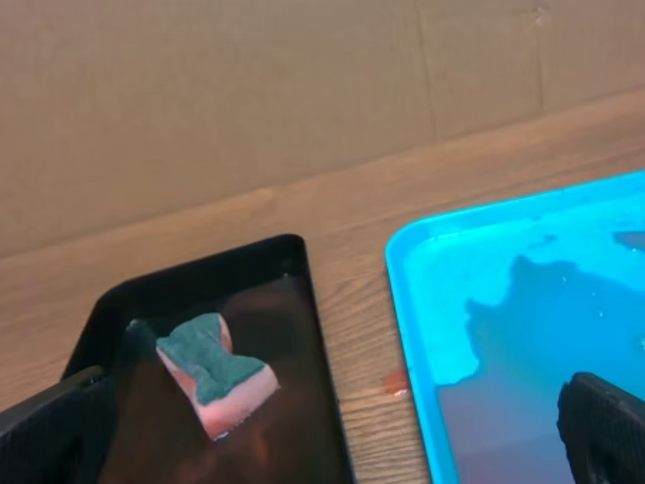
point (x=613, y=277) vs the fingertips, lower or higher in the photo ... higher
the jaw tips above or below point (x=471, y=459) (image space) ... above
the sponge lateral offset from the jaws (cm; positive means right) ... -7.0
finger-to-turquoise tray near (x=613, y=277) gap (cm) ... 30.1
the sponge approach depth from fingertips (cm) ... 14.9
